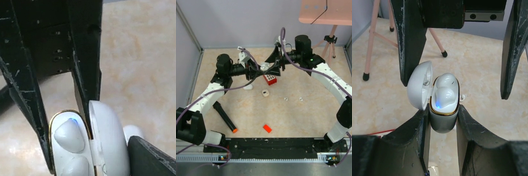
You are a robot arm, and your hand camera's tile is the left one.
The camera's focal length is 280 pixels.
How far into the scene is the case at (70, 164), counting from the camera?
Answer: roughly 141 mm
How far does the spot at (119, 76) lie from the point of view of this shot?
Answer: roughly 558 mm
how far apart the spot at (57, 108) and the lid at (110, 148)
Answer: roughly 400 mm
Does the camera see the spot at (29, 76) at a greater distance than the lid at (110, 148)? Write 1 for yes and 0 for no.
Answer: 1
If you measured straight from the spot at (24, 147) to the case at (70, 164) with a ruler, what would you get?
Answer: roughly 368 mm
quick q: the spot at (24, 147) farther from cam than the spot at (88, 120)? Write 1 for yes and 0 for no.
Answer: 1
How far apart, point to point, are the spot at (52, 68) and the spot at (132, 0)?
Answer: roughly 540 mm
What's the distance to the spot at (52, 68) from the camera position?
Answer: roughly 201 mm
